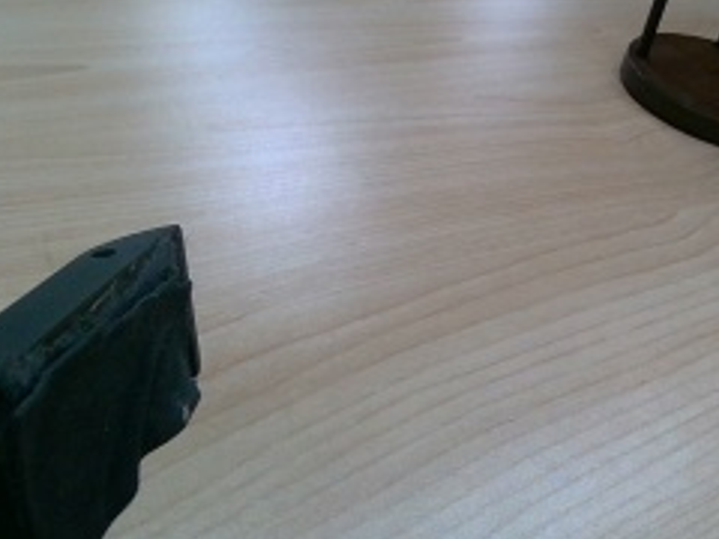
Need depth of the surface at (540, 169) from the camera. approx. 24.8 centimeters
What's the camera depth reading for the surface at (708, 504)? approx. 14.8 centimeters
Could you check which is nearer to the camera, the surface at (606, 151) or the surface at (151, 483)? the surface at (151, 483)
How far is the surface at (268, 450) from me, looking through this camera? approx. 15.3 centimeters
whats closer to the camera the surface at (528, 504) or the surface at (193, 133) the surface at (528, 504)
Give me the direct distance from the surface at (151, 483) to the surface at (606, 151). approx. 21.2 centimeters
